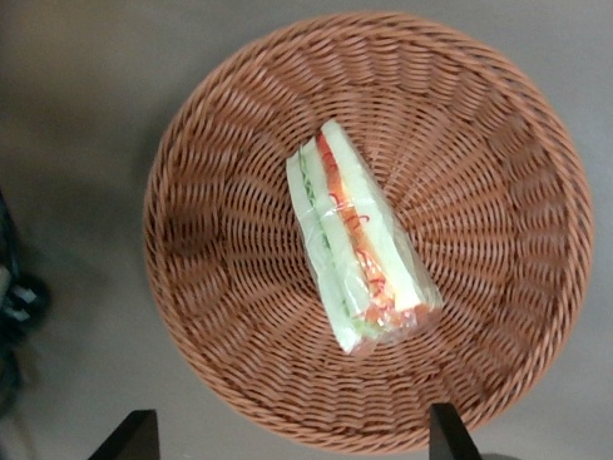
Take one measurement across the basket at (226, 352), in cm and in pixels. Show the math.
Physical size ≈ 29.3 cm
Edges: (160, 309), (575, 154)
Size in the image = sqrt((575 - 160)^2 + (309 - 154)^2) = 443 px
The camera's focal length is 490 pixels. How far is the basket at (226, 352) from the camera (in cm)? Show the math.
Depth = focal length * physical size / size in the image = 490 * 29.3 / 443 = 32.4 cm
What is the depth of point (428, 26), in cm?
28.8
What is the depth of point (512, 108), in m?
0.30
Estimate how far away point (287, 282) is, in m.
0.37
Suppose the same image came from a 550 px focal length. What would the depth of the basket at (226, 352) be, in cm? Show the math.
Depth = focal length * physical size / size in the image = 550 * 29.3 / 443 = 36.4 cm
